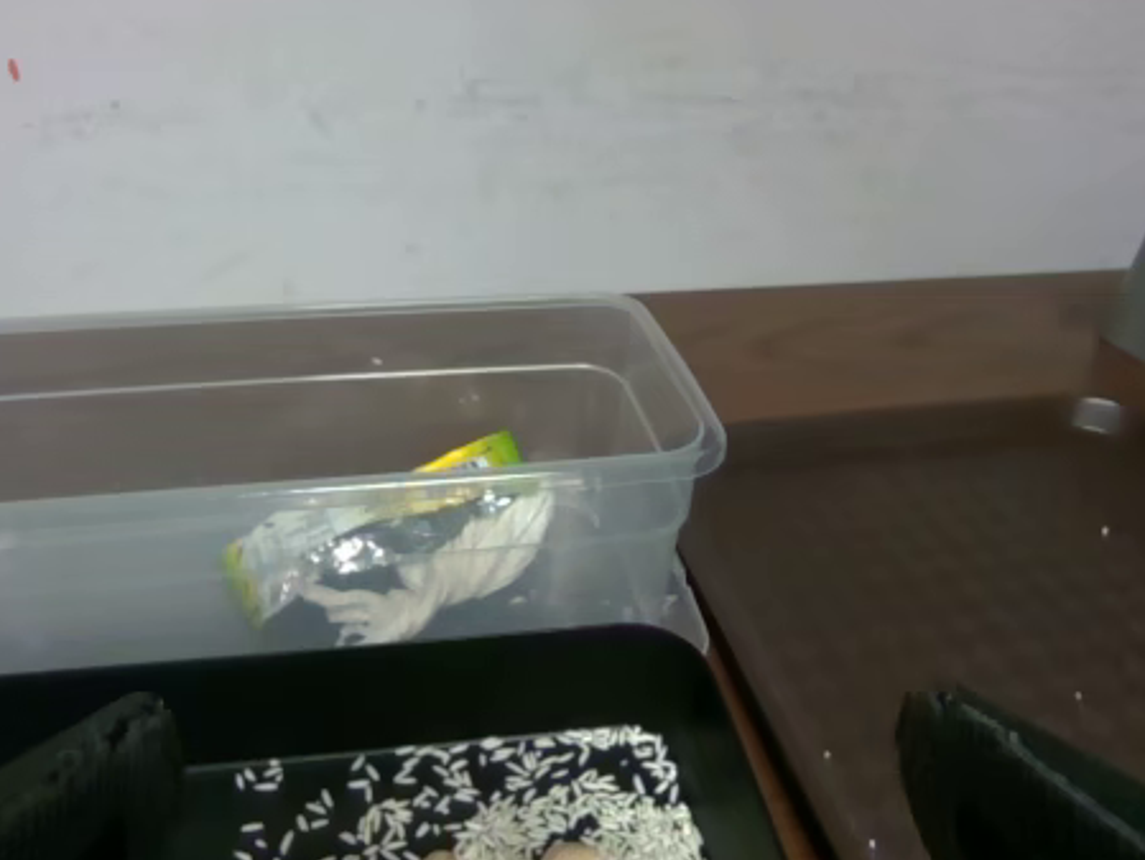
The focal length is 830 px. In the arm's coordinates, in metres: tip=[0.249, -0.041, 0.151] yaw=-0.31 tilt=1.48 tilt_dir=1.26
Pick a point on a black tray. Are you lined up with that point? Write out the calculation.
Black tray: at (304, 708)
Spot straight below the gripper: below the picture
Offset right in the picture ≈ -0.068 m
Offset up in the picture ≈ 0.117 m
Picture right, in the arm's axes = (cos(yaw), sin(yaw)) = (cos(-0.31), sin(-0.31)) = (0.952, -0.305)
Picture up, in the arm's axes = (-sin(yaw), cos(yaw)) = (0.305, 0.952)
Move = offset right × picture right + offset up × picture up = -0.068 × (0.952, -0.305) + 0.117 × (0.305, 0.952) = (-0.029, 0.132) m
Goal = tip + move = (0.249, -0.041) + (-0.029, 0.132) = (0.220, 0.091) m
Distance to move = √((-0.029)² + 0.132²) = 0.135 m
Lined up (within 0.02 m)? 0.135 ≥ 0.02, so no
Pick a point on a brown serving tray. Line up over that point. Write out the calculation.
Brown serving tray: at (1018, 549)
Spot straight below the gripper: below the picture
Offset right in the picture ≈ 0.223 m
Offset up in the picture ≈ 0.227 m
Picture right, in the arm's axes = (cos(yaw), sin(yaw)) = (cos(-0.31), sin(-0.31)) = (0.952, -0.305)
Picture up, in the arm's axes = (-sin(yaw), cos(yaw)) = (0.305, 0.952)
Move = offset right × picture right + offset up × picture up = 0.223 × (0.952, -0.305) + 0.227 × (0.305, 0.952) = (0.282, 0.148) m
Goal = tip + move = (0.249, -0.041) + (0.282, 0.148) = (0.531, 0.107) m
Distance to move = √(0.282² + 0.148²) = 0.318 m
Lined up to begin with (within 0.02 m)? 0.318 ≥ 0.02, so no
